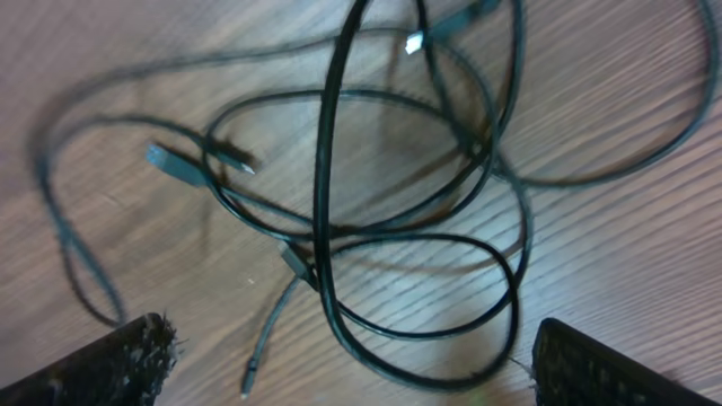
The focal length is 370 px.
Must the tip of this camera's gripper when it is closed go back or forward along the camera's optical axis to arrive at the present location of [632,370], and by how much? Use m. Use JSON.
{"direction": "back", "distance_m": 0.028}

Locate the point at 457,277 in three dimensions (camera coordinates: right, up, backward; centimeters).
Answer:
(6.7, -5.2, -24.5)

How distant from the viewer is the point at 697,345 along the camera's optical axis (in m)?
0.251

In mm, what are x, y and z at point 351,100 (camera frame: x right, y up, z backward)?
(-4, 57, -207)

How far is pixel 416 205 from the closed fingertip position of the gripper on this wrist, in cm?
14.2

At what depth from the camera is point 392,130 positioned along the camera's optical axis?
0.695ft

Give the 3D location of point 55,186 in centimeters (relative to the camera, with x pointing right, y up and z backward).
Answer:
(-20.3, 1.0, -24.4)

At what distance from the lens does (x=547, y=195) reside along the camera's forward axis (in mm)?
219

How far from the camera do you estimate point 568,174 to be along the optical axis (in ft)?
0.699

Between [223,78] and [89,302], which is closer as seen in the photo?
[223,78]

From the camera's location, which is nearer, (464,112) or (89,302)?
(464,112)

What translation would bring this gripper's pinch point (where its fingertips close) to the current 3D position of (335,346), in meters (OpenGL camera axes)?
(-0.017, -0.076, -0.182)

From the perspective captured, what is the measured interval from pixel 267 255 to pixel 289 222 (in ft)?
0.100

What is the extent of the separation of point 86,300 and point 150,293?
0.182ft

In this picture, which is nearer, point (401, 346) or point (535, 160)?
point (535, 160)

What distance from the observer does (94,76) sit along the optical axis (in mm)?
213

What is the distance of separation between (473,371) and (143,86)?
0.297 metres

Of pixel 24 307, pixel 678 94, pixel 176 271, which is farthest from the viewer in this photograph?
pixel 24 307

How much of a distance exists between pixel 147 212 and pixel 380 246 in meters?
0.159

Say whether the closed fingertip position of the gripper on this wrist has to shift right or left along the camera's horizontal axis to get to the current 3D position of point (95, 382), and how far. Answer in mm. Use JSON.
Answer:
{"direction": "left", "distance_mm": 47}

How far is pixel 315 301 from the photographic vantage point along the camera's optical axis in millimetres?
262

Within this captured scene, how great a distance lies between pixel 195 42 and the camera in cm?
20.2

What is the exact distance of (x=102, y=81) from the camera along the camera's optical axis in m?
0.215

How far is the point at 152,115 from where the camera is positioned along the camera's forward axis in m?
0.220

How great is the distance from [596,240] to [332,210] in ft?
0.546

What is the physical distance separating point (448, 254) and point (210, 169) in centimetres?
16.2

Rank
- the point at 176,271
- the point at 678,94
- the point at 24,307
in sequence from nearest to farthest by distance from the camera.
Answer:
the point at 678,94, the point at 176,271, the point at 24,307
